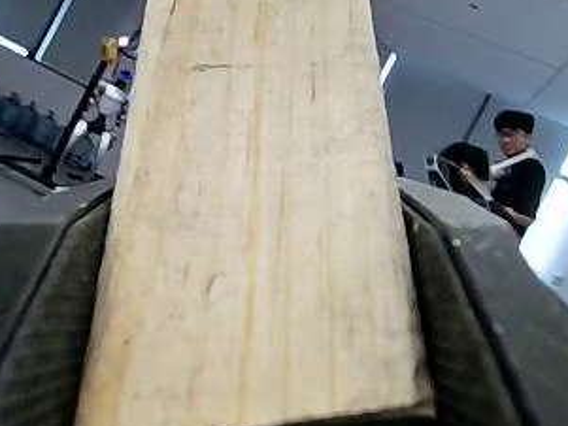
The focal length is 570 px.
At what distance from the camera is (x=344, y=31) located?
9.5 centimetres

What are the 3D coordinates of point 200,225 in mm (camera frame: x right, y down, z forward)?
(-11, 2, 77)

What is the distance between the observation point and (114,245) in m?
0.077

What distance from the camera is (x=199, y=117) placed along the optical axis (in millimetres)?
86

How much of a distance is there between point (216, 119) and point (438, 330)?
43 mm

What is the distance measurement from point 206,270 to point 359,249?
0.066 feet

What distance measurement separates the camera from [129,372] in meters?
0.068

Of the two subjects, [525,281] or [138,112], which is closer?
[525,281]

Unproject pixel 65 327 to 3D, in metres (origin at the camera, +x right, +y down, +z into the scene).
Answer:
(-0.025, 0.013, 0.067)

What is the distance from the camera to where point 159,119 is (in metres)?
0.086

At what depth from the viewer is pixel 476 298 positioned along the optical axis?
0.206 feet

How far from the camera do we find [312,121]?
8.5cm

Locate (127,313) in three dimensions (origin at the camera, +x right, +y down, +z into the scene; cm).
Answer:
(-2.0, 1.2, 7.2)

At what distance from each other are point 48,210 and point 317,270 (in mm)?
38

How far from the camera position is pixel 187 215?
7.8cm

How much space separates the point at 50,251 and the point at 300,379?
3.3 centimetres

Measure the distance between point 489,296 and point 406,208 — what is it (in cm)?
2.3

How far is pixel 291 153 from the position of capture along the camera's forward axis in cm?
8.2
